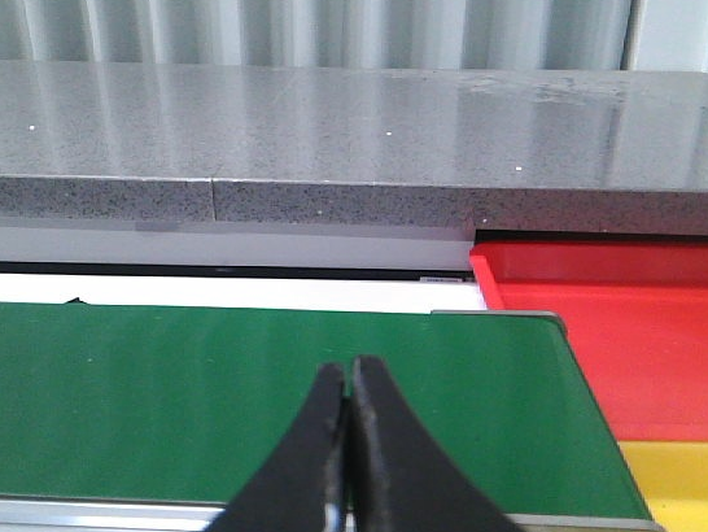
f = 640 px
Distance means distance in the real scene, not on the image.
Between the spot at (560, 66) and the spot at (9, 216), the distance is 79.8 centimeters.
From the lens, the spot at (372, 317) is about 37.8 centimeters away.
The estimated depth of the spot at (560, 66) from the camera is 98.4 centimeters.
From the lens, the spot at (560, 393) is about 31.8 centimeters away.
